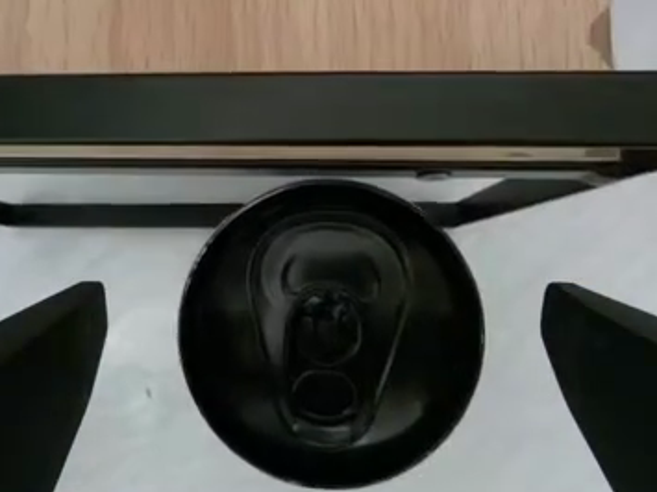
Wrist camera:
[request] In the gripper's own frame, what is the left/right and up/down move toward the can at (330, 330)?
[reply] The in-plane displacement between the gripper axis and the can at (330, 330) amounts to 0.1 inches right and 0.1 inches down.
